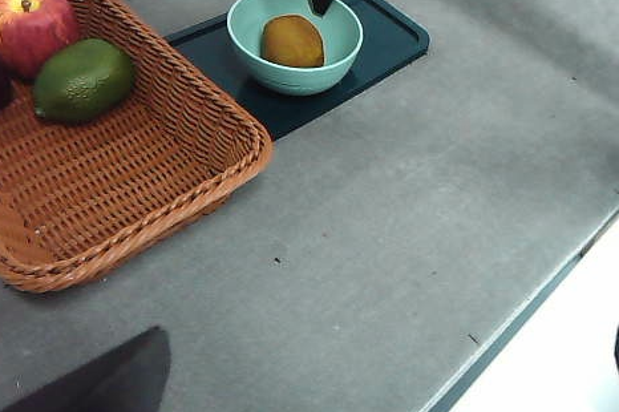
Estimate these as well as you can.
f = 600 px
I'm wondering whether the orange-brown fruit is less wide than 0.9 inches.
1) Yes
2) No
2
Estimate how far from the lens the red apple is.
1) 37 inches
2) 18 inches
2
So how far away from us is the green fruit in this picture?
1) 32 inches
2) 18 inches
2
